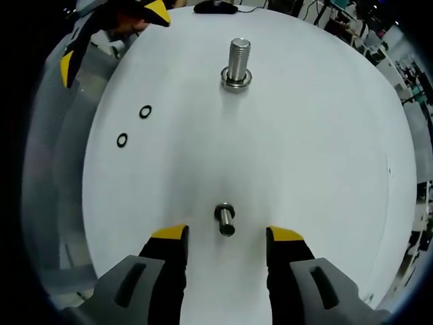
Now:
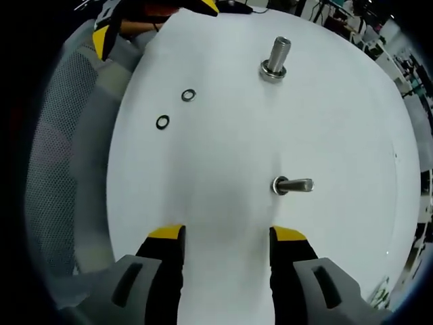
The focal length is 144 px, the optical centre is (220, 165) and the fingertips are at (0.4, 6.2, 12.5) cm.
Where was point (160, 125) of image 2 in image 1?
[120, 143]
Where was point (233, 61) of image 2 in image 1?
[196, 70]
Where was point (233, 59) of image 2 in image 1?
[197, 68]
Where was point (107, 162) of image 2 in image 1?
[83, 173]
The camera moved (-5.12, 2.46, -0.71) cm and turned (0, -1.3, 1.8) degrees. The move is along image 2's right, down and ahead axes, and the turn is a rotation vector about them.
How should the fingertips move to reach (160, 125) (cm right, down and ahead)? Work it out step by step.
Same point in image 1: (120, 143)
Lens distortion: too large to triangulate
Estimated depth: about 15.7 cm
Right of the camera: about -7.3 cm
Down from the camera: about -4.9 cm
From the fingertips = (right, down, depth) - fingertips = (-7.3, -4.9, 15.7) - (0.4, 6.2, 12.5) = (-7.7, -11.1, 3.2) cm
Would closing now pinch that exact spot? no
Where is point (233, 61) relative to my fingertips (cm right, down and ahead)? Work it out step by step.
Same point in image 1: (196, 70)
Lens distortion: too large to triangulate
Estimated depth: about 17.1 cm
Right of the camera: about 1.8 cm
Down from the camera: about -15.4 cm
From the fingertips = (right, down, depth) - fingertips = (1.8, -15.4, 17.1) - (0.4, 6.2, 12.5) = (1.4, -21.6, 4.6) cm
Would closing now pinch that exact spot? no
